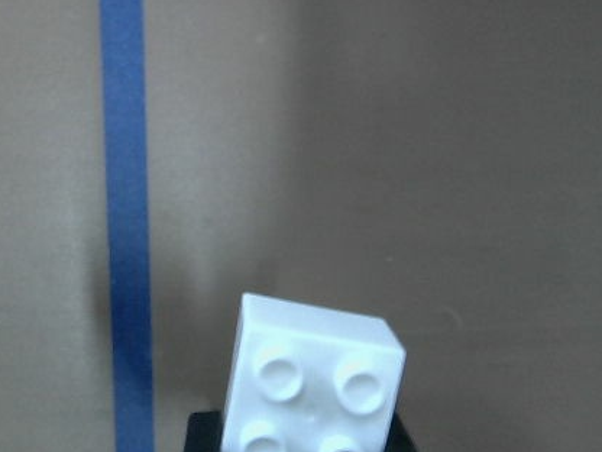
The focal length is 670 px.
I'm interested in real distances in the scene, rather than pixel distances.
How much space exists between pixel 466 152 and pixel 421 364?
57 millimetres

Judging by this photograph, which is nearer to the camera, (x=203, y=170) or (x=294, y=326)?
(x=294, y=326)

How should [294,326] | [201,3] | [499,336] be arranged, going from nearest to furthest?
[294,326]
[201,3]
[499,336]

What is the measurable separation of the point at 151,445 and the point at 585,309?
12.1cm

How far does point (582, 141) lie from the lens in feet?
0.570

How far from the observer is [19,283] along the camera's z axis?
171 mm

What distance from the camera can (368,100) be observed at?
16.8 cm

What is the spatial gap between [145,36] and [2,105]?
0.132ft

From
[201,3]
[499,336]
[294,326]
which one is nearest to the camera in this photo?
[294,326]

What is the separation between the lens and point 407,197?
0.174 m

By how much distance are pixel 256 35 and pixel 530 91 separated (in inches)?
2.74

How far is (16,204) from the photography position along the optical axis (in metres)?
0.167

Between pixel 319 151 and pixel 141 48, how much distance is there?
0.051m

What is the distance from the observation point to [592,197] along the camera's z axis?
0.580 ft

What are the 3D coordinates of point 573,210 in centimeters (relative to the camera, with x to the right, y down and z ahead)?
(7.0, -0.4, 17.7)

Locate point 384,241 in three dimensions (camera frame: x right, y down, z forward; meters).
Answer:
(0.021, 0.004, 0.175)

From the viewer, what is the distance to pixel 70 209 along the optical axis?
0.553ft

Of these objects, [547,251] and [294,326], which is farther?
[547,251]

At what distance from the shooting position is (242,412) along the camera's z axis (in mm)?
136

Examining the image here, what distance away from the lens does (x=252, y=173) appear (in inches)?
6.68

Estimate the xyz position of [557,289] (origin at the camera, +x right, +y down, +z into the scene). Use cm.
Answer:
(6.7, 1.6, 18.1)

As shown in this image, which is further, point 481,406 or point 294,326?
point 481,406

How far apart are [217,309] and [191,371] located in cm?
1.9
